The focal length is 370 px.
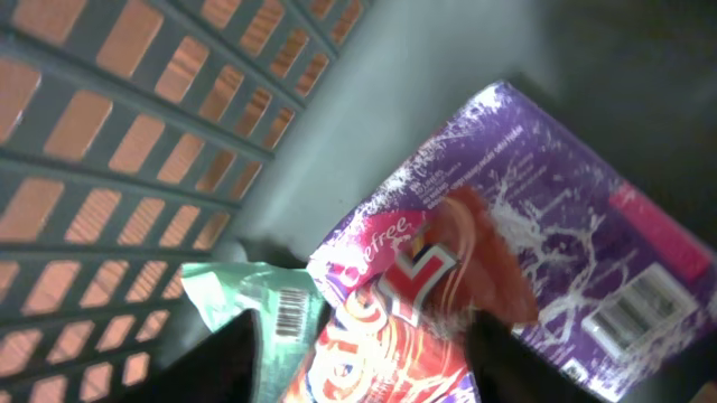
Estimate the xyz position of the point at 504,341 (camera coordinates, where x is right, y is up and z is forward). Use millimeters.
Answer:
(30, -29, 74)

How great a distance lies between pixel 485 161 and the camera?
0.149 metres

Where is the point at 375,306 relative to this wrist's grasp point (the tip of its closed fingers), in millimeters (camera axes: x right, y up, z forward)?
(7, -5, 41)

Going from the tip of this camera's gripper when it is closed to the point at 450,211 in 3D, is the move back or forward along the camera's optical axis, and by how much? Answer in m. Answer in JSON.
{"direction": "forward", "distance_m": 0.046}

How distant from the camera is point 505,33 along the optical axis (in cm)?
19.6

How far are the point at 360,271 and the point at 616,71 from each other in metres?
0.161

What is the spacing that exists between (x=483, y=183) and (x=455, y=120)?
0.098 ft

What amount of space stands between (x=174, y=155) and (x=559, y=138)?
16.4 centimetres

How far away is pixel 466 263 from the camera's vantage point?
13.1 cm

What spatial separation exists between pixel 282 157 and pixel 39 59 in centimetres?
12.3

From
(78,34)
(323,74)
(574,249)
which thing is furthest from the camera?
(323,74)

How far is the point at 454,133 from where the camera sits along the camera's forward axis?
154mm

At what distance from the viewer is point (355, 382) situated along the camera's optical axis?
0.140 metres

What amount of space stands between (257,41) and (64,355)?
0.180 metres

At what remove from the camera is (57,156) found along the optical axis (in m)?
0.126

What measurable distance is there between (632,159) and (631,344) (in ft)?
0.304

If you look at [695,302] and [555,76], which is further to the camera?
[555,76]

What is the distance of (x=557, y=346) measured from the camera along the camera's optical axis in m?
0.131

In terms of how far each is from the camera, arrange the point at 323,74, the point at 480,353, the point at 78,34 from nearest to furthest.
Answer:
the point at 480,353
the point at 78,34
the point at 323,74

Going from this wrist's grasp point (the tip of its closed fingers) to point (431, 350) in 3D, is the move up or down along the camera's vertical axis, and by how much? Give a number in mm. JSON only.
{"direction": "down", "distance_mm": 19}

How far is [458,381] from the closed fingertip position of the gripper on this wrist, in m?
0.056

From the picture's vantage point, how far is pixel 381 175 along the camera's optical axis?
0.210 m

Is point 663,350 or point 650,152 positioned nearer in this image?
point 663,350

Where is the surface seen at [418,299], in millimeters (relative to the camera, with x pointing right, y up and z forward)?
(21, -35, 131)

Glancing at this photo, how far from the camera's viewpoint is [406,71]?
0.690 ft

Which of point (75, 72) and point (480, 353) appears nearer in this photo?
point (480, 353)

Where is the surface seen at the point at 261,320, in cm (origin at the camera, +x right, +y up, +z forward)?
(-5.0, -6.0, 18.5)
